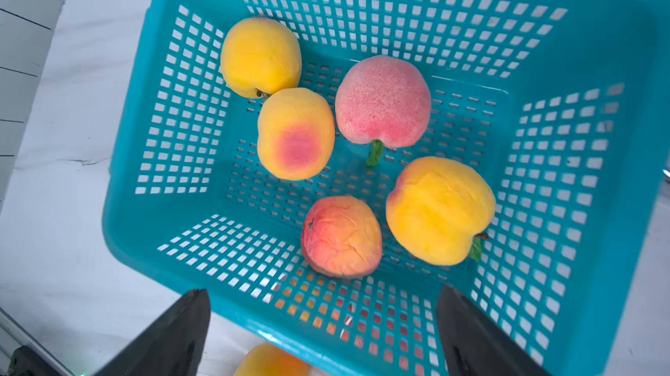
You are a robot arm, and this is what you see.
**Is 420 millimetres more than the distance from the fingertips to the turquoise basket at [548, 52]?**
Yes

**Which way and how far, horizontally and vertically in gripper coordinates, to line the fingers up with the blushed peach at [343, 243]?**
Aligning the claw with the blushed peach at [343, 243] in gripper coordinates takes 1.6 centimetres to the right and 6.5 centimetres down.

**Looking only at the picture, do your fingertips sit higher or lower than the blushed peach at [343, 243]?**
The fingertips are lower in the picture.

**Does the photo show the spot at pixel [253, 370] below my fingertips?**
Yes.

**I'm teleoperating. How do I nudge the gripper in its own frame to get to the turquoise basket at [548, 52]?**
It's 16.0 centimetres to the right, 6.6 centimetres up and 13.6 centimetres forward in the gripper's frame.

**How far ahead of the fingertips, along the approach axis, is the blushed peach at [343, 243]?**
9.6 centimetres along the approach axis.

